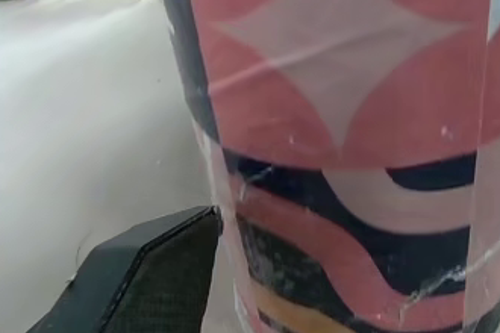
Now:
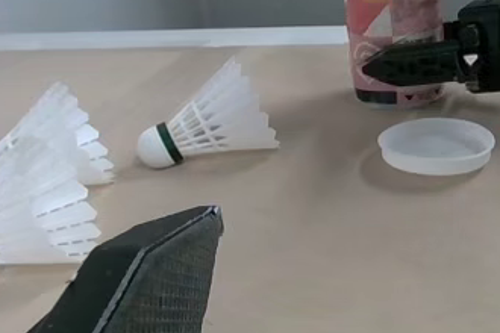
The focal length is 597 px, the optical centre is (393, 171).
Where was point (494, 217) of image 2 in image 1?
out of view
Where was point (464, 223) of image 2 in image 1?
out of view
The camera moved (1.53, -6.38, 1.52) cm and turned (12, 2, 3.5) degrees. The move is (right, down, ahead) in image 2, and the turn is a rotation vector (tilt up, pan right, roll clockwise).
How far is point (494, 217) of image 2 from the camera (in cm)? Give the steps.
Match in image 1: out of view, so can't triangulate
Estimated depth: about 30.1 cm
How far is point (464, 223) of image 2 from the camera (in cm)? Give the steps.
Match in image 1: out of view, so can't triangulate
Estimated depth: about 29.7 cm
